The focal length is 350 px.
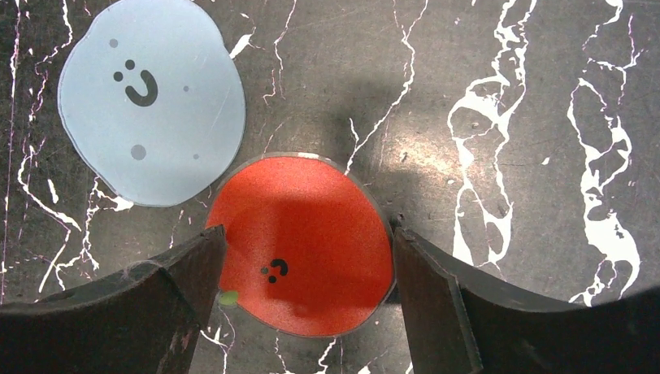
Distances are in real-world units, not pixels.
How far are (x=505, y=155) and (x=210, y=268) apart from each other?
12.6 centimetres

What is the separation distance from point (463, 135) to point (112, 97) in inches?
5.99

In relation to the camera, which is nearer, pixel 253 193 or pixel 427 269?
pixel 427 269

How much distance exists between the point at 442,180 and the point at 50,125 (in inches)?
6.95

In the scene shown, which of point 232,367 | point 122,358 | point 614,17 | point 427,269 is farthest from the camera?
point 232,367

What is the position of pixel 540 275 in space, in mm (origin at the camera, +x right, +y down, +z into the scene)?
(91, 38, 151)

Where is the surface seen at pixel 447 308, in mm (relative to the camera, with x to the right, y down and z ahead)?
(29, 30, 86)

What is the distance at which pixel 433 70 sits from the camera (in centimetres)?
14.5

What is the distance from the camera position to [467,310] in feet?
0.244

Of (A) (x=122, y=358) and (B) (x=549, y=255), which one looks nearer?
(A) (x=122, y=358)

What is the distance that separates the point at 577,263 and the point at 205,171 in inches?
6.51

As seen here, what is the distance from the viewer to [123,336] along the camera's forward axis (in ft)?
0.237

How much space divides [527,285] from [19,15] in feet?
0.825

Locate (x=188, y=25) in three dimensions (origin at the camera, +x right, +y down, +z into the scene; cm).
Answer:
(-6.0, -6.8, 14.8)

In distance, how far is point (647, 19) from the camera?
0.453ft

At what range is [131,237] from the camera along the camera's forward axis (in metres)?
0.161

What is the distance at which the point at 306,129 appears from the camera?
151 mm

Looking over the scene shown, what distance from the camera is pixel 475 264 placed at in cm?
15.3

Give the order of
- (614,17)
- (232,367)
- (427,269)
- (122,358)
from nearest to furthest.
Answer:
1. (122,358)
2. (427,269)
3. (614,17)
4. (232,367)

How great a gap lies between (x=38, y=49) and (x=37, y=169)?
54mm

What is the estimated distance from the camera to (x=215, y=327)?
0.163 metres

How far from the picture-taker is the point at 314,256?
0.152 m

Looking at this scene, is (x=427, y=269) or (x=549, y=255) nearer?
(x=427, y=269)
